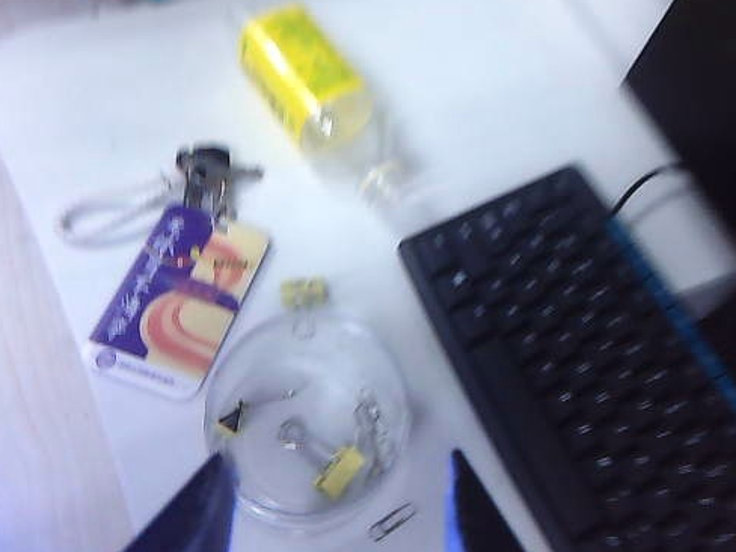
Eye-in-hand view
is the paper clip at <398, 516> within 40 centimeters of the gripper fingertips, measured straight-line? yep
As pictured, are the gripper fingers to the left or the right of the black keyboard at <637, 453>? left
